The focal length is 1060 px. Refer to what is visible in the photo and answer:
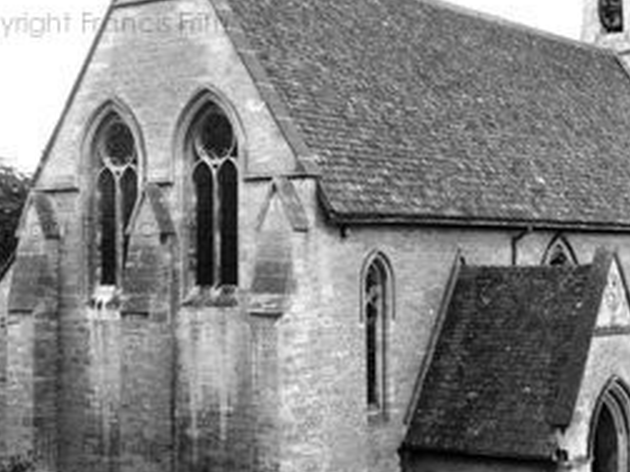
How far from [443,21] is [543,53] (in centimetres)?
413

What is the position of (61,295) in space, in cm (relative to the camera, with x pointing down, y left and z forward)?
(119, 497, 2231)

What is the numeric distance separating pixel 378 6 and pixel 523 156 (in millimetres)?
4985

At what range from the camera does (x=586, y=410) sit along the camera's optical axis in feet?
60.8

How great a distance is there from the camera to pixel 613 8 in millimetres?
33048

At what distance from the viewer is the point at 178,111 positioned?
20.4m

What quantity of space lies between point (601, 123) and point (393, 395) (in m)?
11.7

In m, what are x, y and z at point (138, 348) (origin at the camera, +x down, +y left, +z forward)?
(2.04, 3.14, 20.10)

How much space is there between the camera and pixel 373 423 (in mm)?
19834

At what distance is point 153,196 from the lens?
20.4 metres

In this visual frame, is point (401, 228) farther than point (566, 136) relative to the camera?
No

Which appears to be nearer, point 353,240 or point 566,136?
point 353,240

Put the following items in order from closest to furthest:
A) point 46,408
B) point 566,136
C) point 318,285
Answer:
point 318,285, point 46,408, point 566,136

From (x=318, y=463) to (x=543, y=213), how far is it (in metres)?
7.89

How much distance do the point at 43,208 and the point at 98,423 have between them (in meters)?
4.43

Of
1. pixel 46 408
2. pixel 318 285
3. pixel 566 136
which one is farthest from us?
pixel 566 136

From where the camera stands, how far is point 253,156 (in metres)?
19.2

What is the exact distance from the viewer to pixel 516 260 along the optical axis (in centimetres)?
2248

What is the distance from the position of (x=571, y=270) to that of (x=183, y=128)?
25.6ft

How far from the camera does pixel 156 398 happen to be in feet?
66.2

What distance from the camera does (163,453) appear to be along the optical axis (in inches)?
795

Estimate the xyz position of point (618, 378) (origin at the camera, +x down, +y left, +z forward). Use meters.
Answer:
(2.72, -5.74, 19.62)
